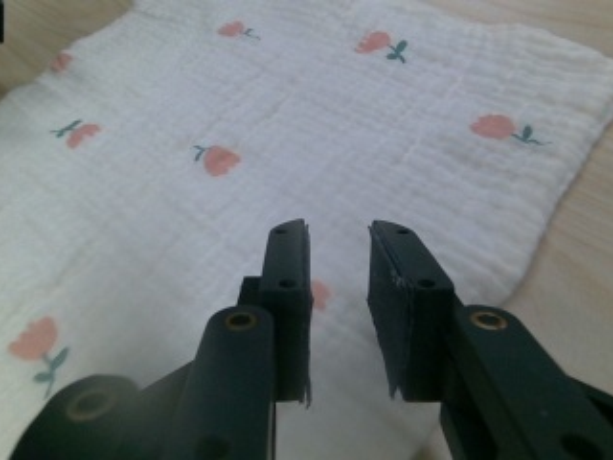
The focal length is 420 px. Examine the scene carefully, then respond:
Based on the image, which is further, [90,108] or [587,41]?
[90,108]

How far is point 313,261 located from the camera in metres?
0.15

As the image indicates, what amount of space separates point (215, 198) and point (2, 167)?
125mm

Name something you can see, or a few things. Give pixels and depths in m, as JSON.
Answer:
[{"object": "cloth", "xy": [280, 115], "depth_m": 0.189}]

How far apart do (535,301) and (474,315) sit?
0.220 ft

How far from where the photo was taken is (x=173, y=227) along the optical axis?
6.53 inches

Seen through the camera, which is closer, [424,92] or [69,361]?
[69,361]

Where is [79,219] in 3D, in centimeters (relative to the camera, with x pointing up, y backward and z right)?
(0.5, -17.8, -9.8)

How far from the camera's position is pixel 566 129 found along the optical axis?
15.7cm

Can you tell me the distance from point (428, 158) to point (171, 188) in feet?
0.35

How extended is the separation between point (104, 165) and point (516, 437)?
0.642 ft

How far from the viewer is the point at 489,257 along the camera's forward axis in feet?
0.44

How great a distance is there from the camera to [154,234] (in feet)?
0.54

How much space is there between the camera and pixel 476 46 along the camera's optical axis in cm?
19.0

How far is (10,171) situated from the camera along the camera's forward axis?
8.11 inches

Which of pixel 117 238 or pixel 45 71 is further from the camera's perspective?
pixel 45 71

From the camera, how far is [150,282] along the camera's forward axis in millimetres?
154

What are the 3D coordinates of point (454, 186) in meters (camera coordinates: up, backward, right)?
(0.016, -0.152, 0.054)
